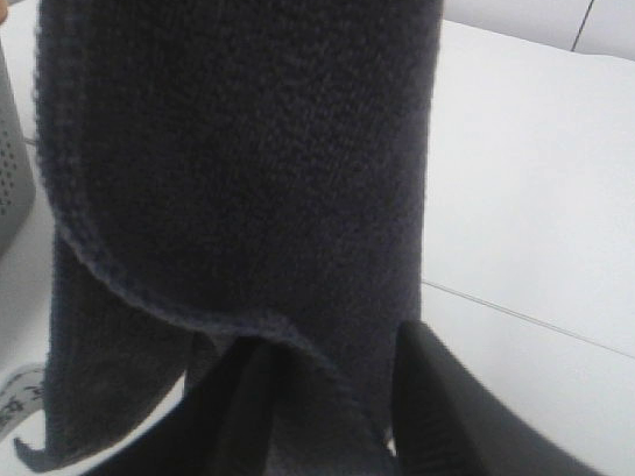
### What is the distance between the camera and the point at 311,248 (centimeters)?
12.0

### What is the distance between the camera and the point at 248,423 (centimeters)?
9.0

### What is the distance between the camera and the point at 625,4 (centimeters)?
79.0

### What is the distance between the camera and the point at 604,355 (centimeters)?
46.3

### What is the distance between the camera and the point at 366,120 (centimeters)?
10.6

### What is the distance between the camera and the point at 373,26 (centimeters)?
9.8

